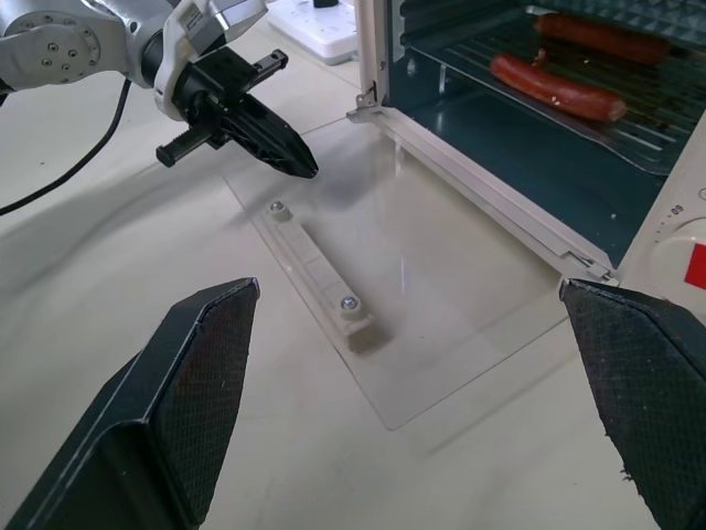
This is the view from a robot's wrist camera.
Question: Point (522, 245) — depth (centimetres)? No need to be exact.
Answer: 30 centimetres

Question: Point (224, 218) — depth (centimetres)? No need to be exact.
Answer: 35 centimetres

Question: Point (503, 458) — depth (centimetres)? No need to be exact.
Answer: 21 centimetres

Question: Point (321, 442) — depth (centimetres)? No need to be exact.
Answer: 22 centimetres

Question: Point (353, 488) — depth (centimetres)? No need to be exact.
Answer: 21 centimetres

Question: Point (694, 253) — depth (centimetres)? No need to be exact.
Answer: 18 centimetres

